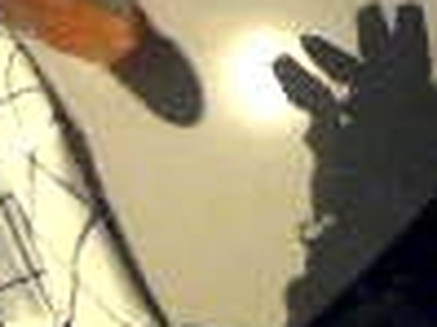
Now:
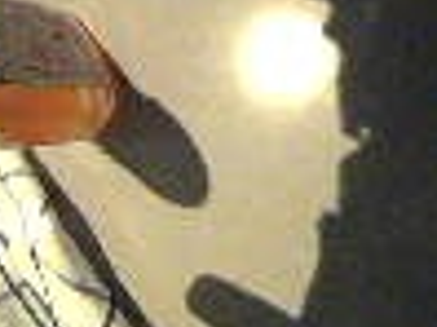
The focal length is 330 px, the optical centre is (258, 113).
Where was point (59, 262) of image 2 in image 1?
[56, 162]
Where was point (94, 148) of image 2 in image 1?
[106, 73]
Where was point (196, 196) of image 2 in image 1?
[192, 112]
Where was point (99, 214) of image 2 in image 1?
[98, 132]
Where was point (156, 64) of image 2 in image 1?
[175, 12]
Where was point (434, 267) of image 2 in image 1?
[375, 189]
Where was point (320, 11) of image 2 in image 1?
out of view
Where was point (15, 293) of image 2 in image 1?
out of view
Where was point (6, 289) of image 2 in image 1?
out of view
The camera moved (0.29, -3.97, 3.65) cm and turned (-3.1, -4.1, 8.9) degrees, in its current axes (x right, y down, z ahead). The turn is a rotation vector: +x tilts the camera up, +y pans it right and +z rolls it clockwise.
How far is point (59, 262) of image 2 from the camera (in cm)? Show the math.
In image 1: (56, 162)
Lens distortion: too large to triangulate
Depth ≈ 14.7 cm
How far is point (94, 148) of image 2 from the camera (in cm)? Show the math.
In image 1: (106, 73)
Lens distortion: too large to triangulate
Depth ≈ 16.8 cm
